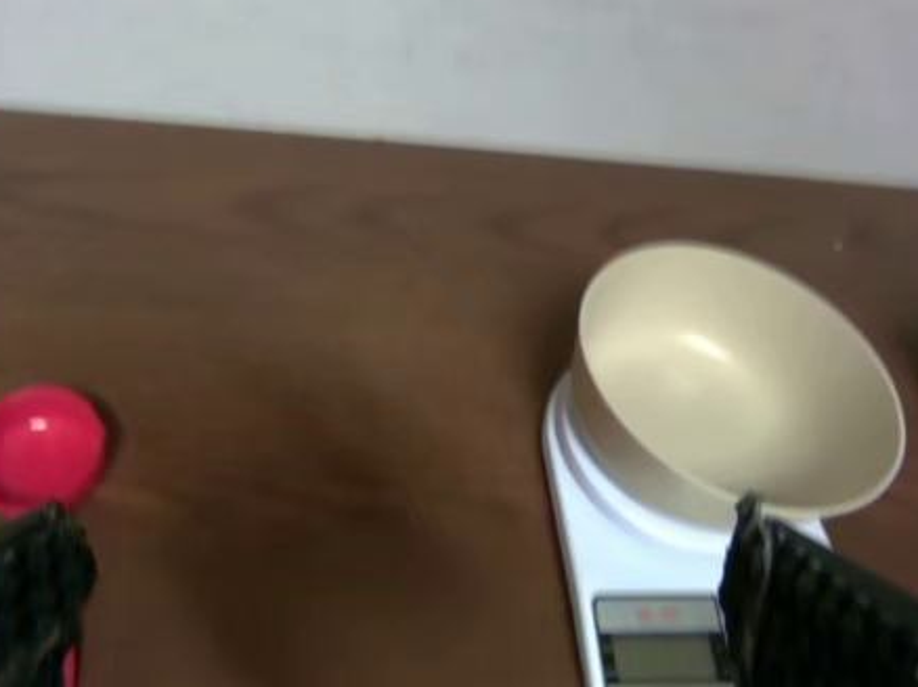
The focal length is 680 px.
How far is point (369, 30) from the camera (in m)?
0.52
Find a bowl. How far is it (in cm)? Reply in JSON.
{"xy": [734, 396], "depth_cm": 40.8}
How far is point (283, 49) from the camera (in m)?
0.53
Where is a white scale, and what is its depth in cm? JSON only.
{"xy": [642, 558], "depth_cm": 35.1}
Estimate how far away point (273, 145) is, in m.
0.57
